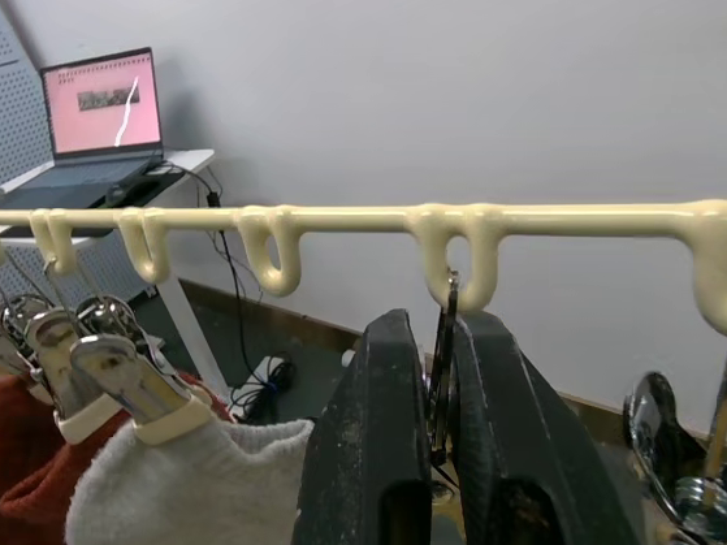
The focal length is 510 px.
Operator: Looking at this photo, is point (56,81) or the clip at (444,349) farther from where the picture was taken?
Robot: Point (56,81).
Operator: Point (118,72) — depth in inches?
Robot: About 44 inches.
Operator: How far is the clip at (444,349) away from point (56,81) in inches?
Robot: About 55 inches.
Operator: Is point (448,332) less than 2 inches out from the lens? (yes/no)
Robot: No.
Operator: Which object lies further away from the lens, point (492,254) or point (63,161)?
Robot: Point (63,161).
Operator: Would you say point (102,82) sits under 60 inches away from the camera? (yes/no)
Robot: Yes.
